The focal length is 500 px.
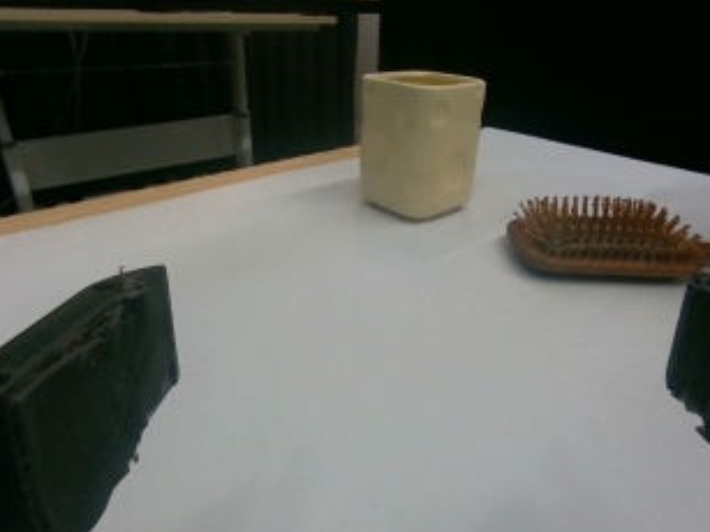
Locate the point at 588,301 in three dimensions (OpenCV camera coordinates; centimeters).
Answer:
(14.8, 2.3, 31.1)

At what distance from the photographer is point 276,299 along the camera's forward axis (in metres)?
0.304

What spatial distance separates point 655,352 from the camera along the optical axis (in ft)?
0.869

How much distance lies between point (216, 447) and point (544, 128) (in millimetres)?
1321

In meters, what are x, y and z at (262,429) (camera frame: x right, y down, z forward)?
(-0.038, 0.068, 0.210)

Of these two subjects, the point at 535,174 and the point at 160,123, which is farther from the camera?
the point at 160,123

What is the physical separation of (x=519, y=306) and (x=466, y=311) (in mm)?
35

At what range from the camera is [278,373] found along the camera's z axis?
0.243 m

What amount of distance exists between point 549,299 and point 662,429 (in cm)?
11.0

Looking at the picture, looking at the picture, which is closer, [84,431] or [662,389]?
[84,431]

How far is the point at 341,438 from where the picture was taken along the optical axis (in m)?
0.207

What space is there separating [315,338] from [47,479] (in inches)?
8.13

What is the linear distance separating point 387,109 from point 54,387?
1.191 ft

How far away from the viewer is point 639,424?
217 mm

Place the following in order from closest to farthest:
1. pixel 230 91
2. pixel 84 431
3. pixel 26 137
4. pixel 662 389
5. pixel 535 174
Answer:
1. pixel 84 431
2. pixel 662 389
3. pixel 535 174
4. pixel 26 137
5. pixel 230 91

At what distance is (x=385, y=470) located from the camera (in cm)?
19.3

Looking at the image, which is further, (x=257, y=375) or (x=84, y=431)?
(x=257, y=375)

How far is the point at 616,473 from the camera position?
19.3 cm

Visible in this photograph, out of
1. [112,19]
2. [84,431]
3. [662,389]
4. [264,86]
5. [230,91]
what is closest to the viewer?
[84,431]

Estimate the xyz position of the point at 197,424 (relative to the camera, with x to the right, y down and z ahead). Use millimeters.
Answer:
(-66, 66, 211)

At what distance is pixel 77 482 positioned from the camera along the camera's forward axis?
0.224 feet

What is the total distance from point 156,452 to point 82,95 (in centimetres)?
180.5

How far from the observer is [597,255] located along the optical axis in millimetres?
331
